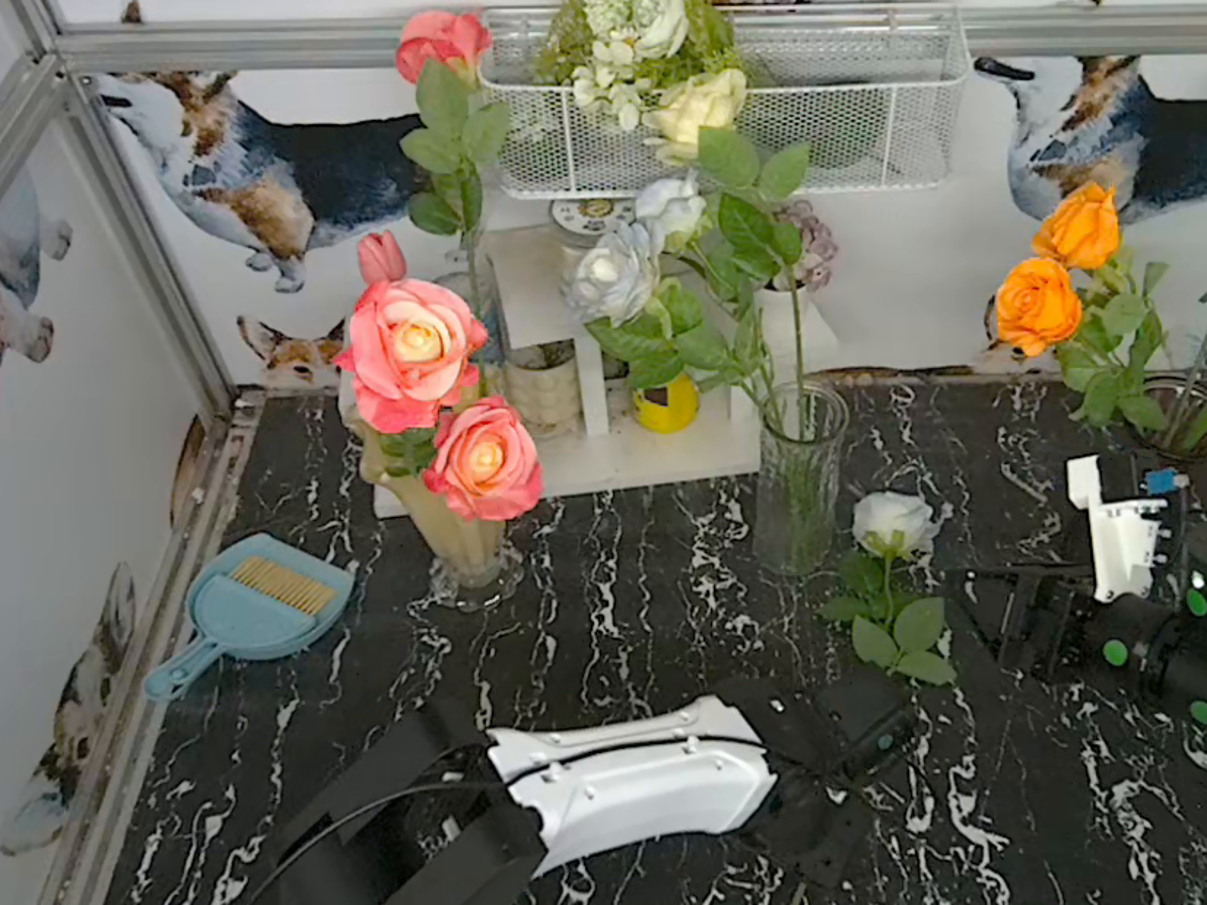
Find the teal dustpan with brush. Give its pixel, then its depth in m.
(259, 597), 1.046 m
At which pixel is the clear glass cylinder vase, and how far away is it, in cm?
(800, 434), 99.9 cm
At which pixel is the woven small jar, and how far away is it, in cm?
(543, 380), 113.6 cm
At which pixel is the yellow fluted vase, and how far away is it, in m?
(473, 570), 1.040 m
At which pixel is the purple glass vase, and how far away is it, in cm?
(1175, 419), 95.0 cm
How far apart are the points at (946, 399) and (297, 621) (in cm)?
72.7
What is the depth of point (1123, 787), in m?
0.936
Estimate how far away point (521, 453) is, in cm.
69.1
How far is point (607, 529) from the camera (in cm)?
112.0
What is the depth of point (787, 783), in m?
0.617
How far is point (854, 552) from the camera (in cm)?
109.9
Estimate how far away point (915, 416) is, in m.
1.221
